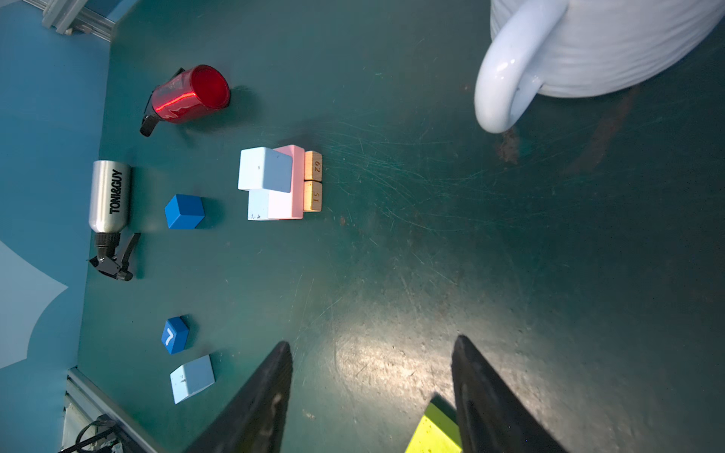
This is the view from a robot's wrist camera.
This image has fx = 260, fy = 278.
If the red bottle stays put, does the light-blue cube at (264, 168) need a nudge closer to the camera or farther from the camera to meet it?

Farther

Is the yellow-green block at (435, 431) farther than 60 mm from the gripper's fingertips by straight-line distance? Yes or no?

Yes

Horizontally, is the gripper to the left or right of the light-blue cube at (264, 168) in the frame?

Right

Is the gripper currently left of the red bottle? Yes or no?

No

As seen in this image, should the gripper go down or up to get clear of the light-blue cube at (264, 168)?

Down

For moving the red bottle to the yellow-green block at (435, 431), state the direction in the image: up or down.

Down

